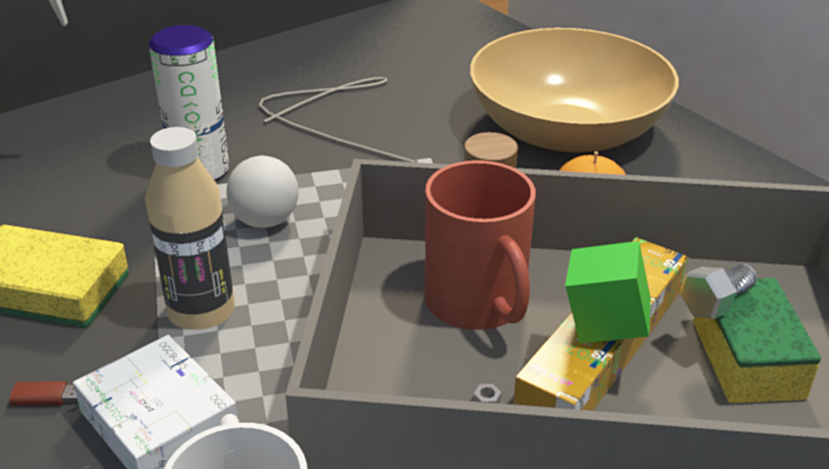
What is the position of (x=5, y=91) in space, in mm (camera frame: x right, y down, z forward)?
(-425, -149, 1030)

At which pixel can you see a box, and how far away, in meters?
(152, 404), 0.633 meters

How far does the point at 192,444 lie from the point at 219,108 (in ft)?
1.392

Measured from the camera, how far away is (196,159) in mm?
674

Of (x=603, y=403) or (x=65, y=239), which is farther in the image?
(x=65, y=239)

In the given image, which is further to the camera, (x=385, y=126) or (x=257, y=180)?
(x=385, y=126)

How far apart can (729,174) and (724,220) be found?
0.487 feet

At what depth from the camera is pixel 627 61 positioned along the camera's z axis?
1.001 metres

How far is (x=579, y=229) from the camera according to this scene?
2.603 feet

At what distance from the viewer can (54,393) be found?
669 millimetres

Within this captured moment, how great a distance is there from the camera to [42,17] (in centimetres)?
101.5

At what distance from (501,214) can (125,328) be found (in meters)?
0.293

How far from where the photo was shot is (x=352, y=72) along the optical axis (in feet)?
3.503

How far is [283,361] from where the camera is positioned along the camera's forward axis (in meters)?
0.706

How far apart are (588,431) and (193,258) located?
0.300 meters

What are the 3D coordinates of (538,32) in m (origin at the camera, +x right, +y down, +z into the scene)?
(0.127, -0.207, 1.014)

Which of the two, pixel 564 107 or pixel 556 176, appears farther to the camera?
pixel 564 107

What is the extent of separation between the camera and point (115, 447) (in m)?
0.628
